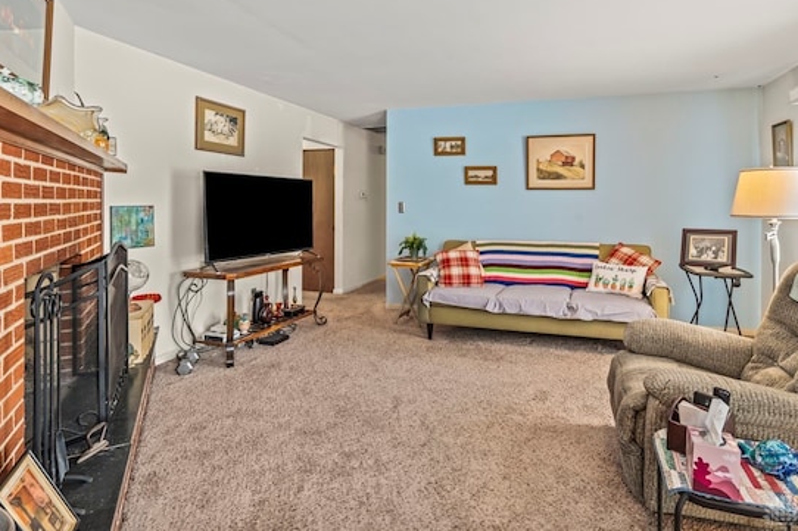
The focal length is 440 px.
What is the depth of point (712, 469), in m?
1.27
